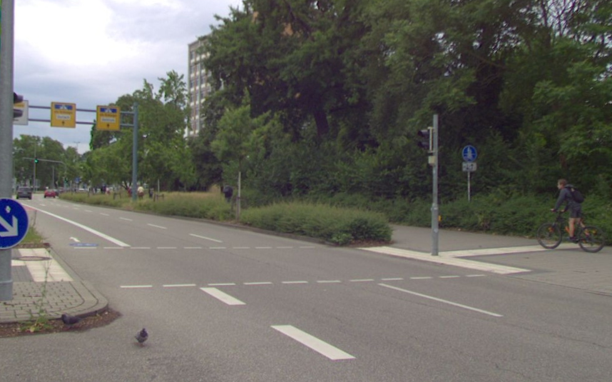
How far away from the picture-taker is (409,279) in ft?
39.5

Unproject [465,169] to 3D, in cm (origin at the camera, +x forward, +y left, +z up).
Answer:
(2384, -586, 78)

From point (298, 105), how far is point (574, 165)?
20.2 meters

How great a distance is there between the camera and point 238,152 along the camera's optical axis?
90.9 ft

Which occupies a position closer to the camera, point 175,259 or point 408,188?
point 175,259

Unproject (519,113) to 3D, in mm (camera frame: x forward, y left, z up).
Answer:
(28278, -9288, 3323)

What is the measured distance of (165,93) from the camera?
7558 centimetres

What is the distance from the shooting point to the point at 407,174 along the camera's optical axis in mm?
27287

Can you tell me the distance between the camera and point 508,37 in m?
27.0

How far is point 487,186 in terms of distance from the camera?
24.5 m

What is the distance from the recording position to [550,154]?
2356 cm

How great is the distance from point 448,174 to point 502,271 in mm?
14058

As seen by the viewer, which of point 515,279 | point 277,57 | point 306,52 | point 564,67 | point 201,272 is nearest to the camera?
point 201,272

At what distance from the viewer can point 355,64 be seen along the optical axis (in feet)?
108

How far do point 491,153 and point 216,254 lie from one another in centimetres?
1297

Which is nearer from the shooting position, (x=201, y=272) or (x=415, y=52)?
(x=201, y=272)

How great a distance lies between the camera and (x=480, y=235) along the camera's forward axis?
21827mm

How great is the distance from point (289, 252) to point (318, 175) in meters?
18.1

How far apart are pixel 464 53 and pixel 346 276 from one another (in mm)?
16861

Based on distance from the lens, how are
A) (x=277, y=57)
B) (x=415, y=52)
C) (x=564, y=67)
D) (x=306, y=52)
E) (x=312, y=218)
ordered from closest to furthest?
(x=312, y=218), (x=564, y=67), (x=415, y=52), (x=306, y=52), (x=277, y=57)

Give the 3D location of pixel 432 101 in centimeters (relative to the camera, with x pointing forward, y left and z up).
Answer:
(2451, -483, 338)

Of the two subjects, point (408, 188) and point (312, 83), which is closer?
point (408, 188)

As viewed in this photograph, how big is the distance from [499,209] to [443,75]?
784 cm
